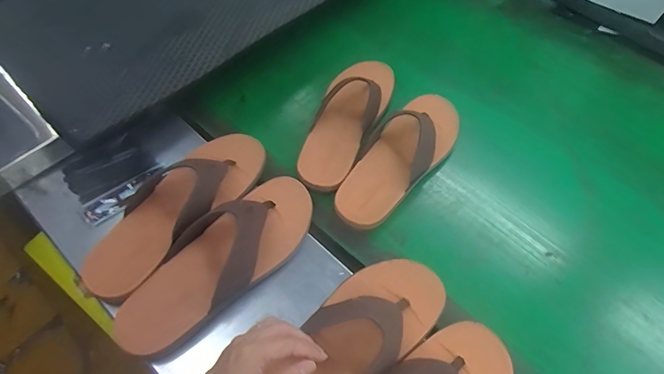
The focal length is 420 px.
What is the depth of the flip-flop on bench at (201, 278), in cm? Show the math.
Edge pixels: (115, 341), (305, 189)
Physical size ≈ 30.2 cm
Size in the image = √((305 - 115)² + (341 - 189)²) = 243 px
Depth = focal length × physical size / size in the image = 420 × 30.2 / 243 = 52.2 cm
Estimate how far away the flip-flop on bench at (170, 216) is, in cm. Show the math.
Edge pixels: (84, 286), (253, 137)
Physical size ≈ 29.4 cm
Size in the image = √((253 - 84)² + (286 - 137)²) = 225 px
Depth = focal length × physical size / size in the image = 420 × 29.4 / 225 = 54.9 cm
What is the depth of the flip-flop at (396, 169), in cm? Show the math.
Edge pixels: (452, 103), (339, 216)
Physical size ≈ 24.4 cm
Size in the image = √((452 - 339)² + (216 - 103)²) = 160 px
Depth = focal length × physical size / size in the image = 420 × 24.4 / 160 = 64.0 cm
